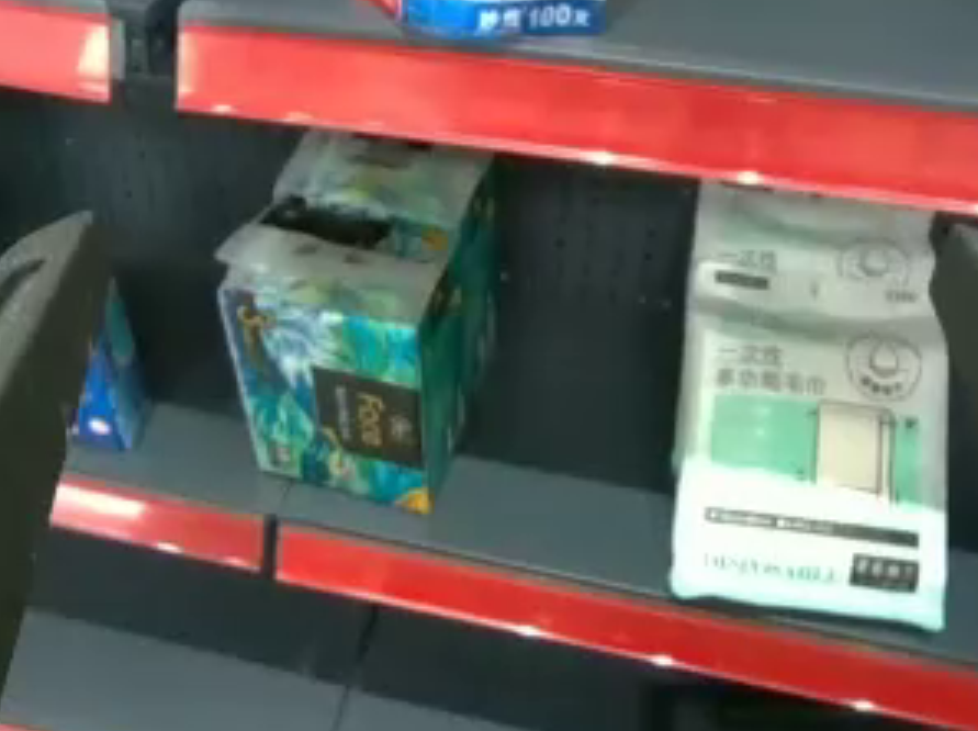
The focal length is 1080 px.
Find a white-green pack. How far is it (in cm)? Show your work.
Position in the image: (811, 426)
Endpoints: (684, 401), (944, 411)
Size in the image = √((944 − 684)² + (411 − 401)²) = 260 px
Real size ≈ 16.6 cm
Depth = focal length × real size / size in the image = 1080 × 16.6 / 260 = 69.0 cm
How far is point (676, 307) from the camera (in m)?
0.87
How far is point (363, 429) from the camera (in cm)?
68.9
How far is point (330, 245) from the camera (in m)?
0.64
